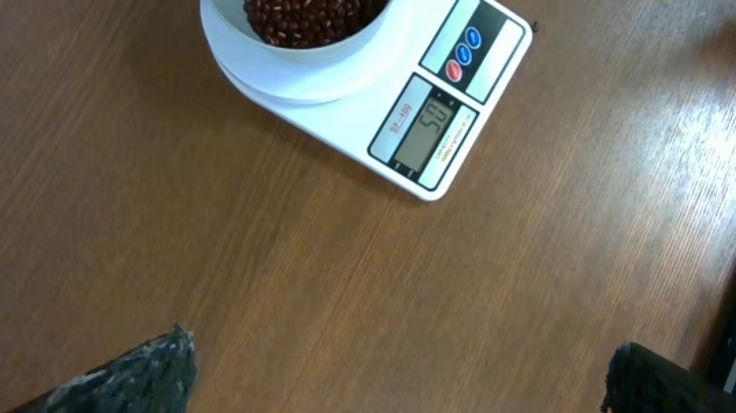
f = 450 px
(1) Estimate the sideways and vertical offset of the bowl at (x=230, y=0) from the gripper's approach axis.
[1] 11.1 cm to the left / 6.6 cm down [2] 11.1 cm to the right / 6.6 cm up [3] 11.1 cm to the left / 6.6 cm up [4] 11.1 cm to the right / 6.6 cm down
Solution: 3
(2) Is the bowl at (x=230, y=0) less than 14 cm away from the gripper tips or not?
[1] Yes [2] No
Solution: 2
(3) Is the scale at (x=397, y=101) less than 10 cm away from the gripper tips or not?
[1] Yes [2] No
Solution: 2
